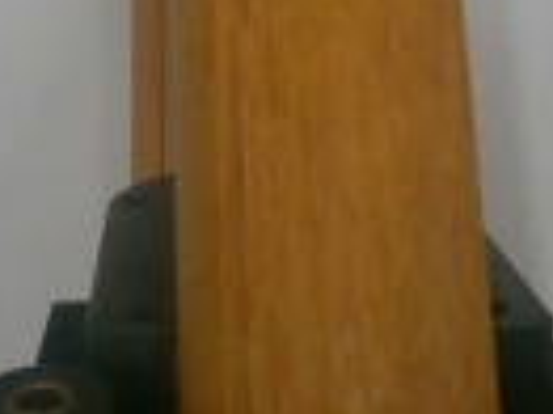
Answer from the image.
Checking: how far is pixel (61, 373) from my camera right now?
7.7 cm

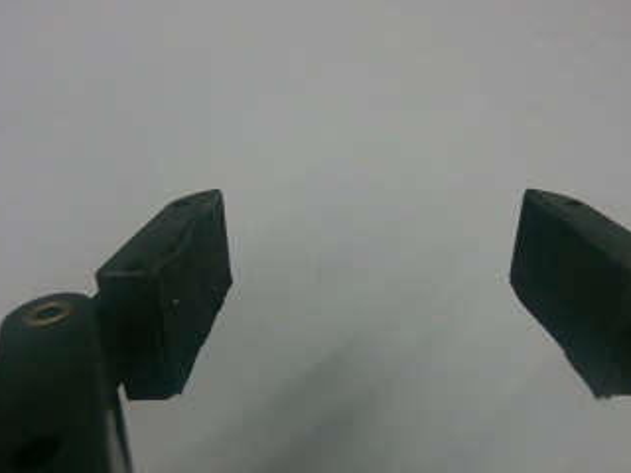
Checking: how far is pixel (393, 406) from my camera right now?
13.2 cm

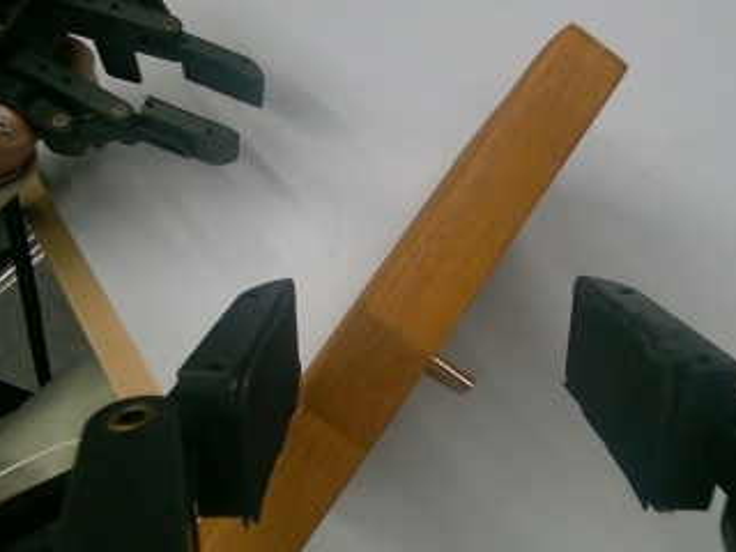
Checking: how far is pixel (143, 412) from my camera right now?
6.7 cm

